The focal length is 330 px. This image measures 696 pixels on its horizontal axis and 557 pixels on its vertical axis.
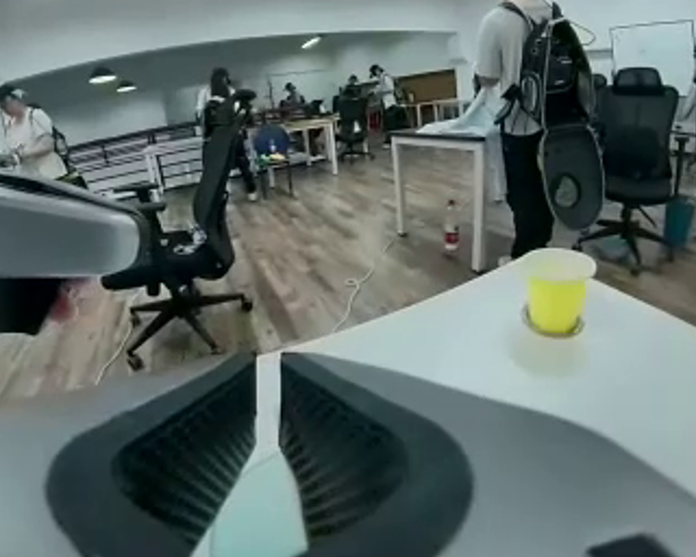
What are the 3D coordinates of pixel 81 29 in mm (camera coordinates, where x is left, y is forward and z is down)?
(3314, 2453, -3035)

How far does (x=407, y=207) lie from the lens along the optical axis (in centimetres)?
300.9

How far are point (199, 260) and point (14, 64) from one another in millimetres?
4366

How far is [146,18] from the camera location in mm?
2804

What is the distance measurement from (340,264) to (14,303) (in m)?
2.058

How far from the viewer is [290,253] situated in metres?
2.361

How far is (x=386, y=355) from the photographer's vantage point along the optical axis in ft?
1.130

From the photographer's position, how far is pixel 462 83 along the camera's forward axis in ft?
17.716

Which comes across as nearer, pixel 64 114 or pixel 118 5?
pixel 118 5

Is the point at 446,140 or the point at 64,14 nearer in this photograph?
the point at 446,140

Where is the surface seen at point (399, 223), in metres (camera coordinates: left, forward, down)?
(-0.385, 2.466, -0.398)

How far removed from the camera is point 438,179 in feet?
12.189

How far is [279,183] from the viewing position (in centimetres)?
416.5

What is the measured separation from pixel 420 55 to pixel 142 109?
5.118 metres

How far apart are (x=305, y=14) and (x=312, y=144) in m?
2.063

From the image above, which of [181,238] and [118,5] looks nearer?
[181,238]

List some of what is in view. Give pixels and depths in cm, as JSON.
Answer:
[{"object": "yellow cup", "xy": [557, 290], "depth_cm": 31.3}]

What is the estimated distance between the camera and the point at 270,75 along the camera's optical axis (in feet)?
14.829
